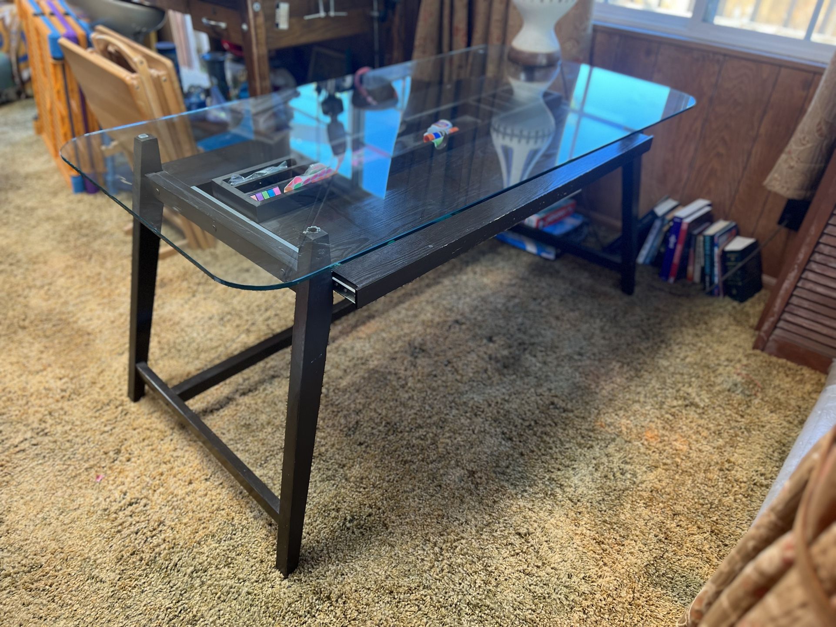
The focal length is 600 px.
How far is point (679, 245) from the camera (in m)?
2.02
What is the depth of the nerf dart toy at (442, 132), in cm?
138.9
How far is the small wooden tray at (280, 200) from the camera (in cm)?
109.7
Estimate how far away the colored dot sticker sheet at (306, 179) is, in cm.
119.5
